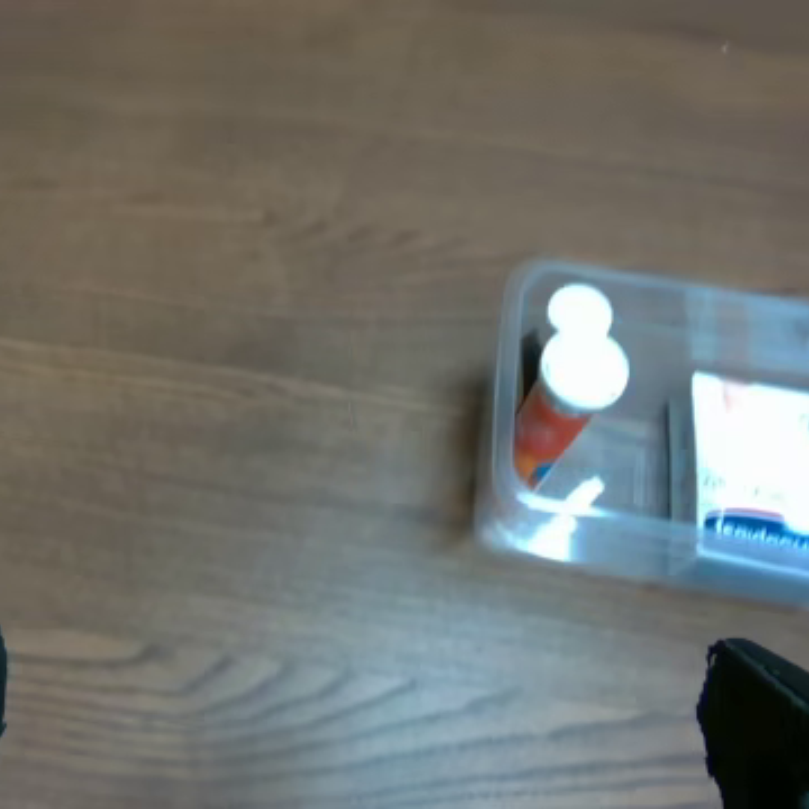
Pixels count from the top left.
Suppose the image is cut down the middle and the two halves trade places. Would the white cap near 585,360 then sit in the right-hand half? No
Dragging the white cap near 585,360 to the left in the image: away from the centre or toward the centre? Toward the centre
